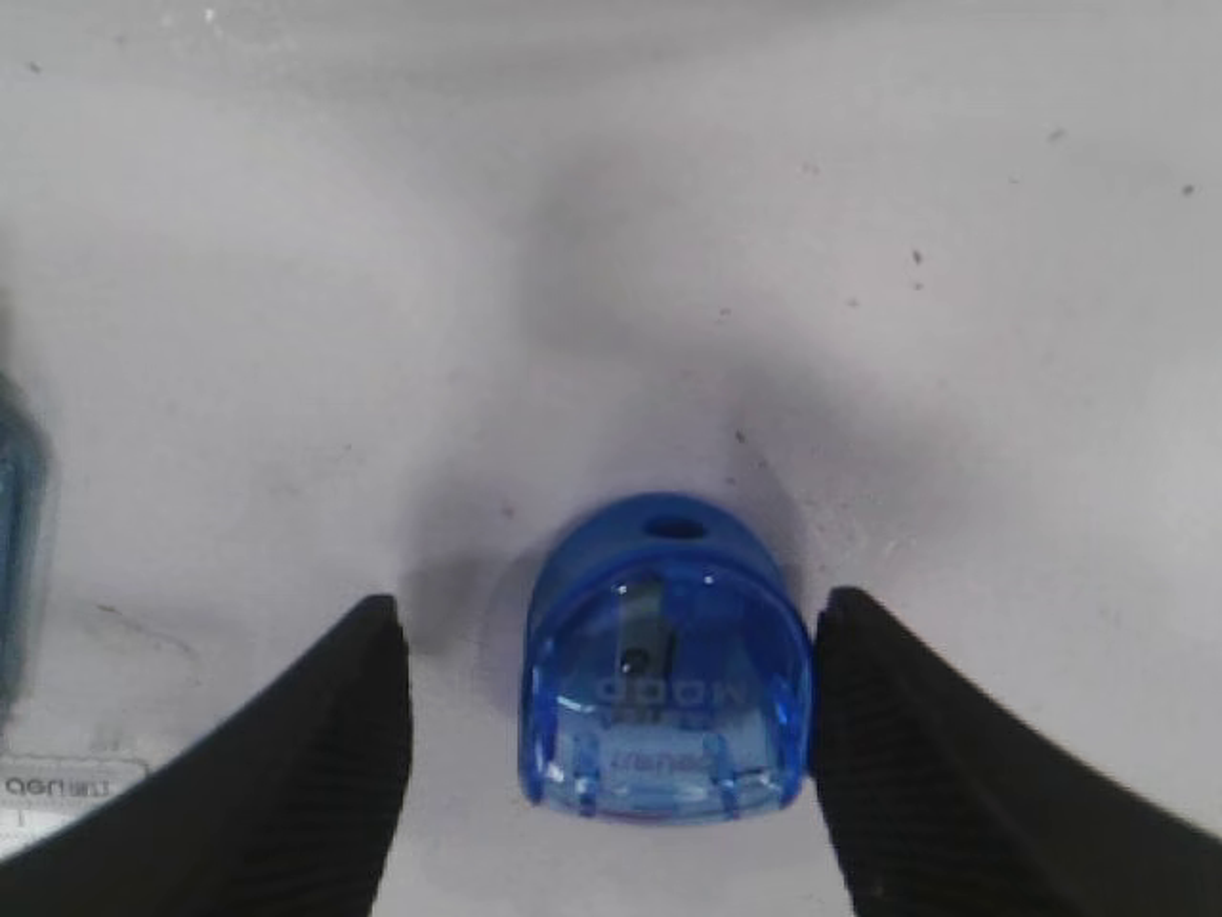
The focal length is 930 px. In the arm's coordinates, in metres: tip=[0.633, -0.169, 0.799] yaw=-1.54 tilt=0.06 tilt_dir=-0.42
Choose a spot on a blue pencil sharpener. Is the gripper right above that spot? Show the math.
Blue pencil sharpener: pixel (665, 682)
Going straight down, the gripper lands at: (605, 618)
Gap right in the picture: about 0.007 m
Gap up in the picture: about -0.003 m
Picture right, in the arm's axes = (cos(yaw), sin(yaw)) = (cos(-1.54), sin(-1.54)) = (0.031, -1.000)
Picture up, in the arm's axes = (-sin(yaw), cos(yaw)) = (1.000, 0.031)
Move = gap right * picture right + gap up * picture up = 0.007 * (0.031, -1.000) + (-0.003) * (1.000, 0.031) = (-0.003, -0.007) m
Target = tip + move = (0.633, -0.169) + (-0.003, -0.007) = (0.630, -0.176) m
Length of the move = sqrt((-0.003)^2 + (-0.007)^2) = 0.008 m
Lined up (within 0.02 m)? 0.008 < 0.02, so yes
